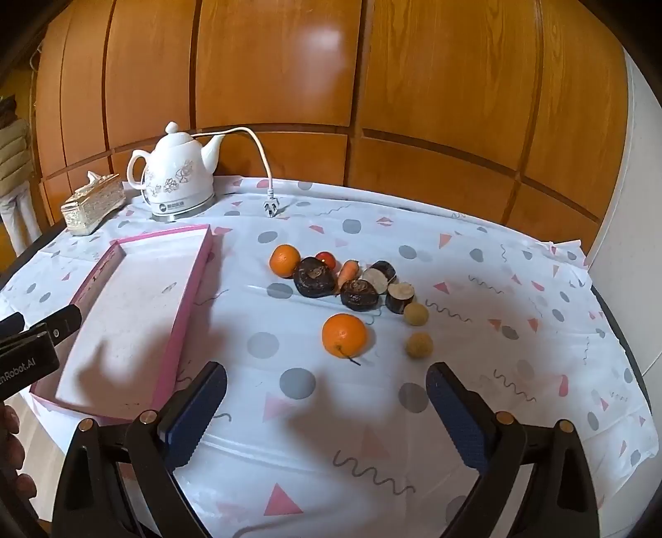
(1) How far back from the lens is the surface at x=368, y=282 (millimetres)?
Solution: 288 millimetres
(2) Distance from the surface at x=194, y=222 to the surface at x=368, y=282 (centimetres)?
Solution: 32.3 centimetres
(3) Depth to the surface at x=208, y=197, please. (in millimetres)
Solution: 464 millimetres
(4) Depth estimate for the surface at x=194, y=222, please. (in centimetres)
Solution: 40.0 centimetres
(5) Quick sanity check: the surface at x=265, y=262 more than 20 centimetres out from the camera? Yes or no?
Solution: yes
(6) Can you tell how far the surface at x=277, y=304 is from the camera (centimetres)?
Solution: 27.2 centimetres
